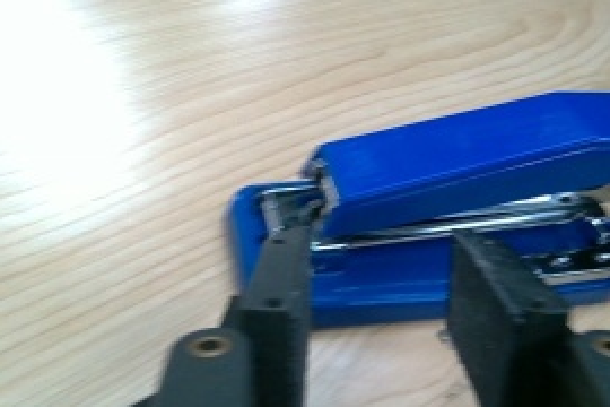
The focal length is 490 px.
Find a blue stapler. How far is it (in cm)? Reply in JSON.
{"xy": [507, 170], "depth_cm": 12.9}
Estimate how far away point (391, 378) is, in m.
0.132
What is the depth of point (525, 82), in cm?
26.5
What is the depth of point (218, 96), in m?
0.198
